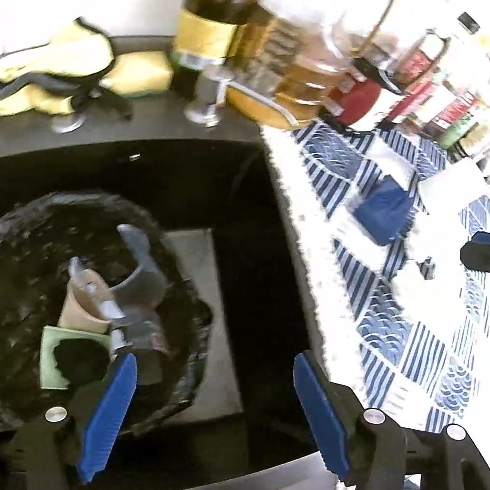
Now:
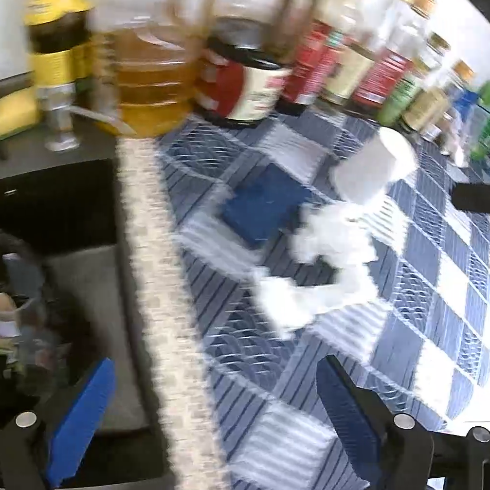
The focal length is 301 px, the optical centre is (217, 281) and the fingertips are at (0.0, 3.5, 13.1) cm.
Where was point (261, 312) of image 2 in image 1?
[393, 299]
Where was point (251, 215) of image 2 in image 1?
[383, 217]
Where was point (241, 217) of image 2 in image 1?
[379, 217]
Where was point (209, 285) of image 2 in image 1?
[355, 273]
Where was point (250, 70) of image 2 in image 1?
[385, 91]
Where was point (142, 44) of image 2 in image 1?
[319, 44]
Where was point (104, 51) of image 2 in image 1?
[280, 39]
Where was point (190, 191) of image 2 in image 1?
[330, 187]
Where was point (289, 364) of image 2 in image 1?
[407, 344]
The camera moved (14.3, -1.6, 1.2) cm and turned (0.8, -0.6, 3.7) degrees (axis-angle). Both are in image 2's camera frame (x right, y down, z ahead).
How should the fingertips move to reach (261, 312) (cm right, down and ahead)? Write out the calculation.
Same point in image 1: (393, 299)
Lens distortion: too large to triangulate
Depth ≈ 25.6 cm
Right of the camera = (x − centre x) × depth / focal length = (261 − 217) × 25.6 / 301 = 3.7 cm
Down from the camera = (y − centre y) × depth / focal length = (312 − 281) × 25.6 / 301 = 2.6 cm
Offset = (right, down, depth) − fingertips = (3.7, 2.6, 25.6) − (0.0, 3.5, 13.1) = (3.7, -0.9, 12.5) cm
Between the fingers? no
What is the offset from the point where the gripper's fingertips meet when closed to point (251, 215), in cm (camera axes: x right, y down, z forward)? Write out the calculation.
Same point in image 1: (383, 217)
Lens distortion: too large to triangulate
Depth ≈ 26.5 cm
Right of the camera = (x − centre x) × depth / focal length = (251 − 217) × 26.5 / 301 = 3.0 cm
Down from the camera = (y − centre y) × depth / focal length = (215 − 281) × 26.5 / 301 = -5.8 cm
Offset = (right, down, depth) − fingertips = (3.0, -5.8, 26.5) − (0.0, 3.5, 13.1) = (3.0, -9.3, 13.4) cm
Between the fingers? no
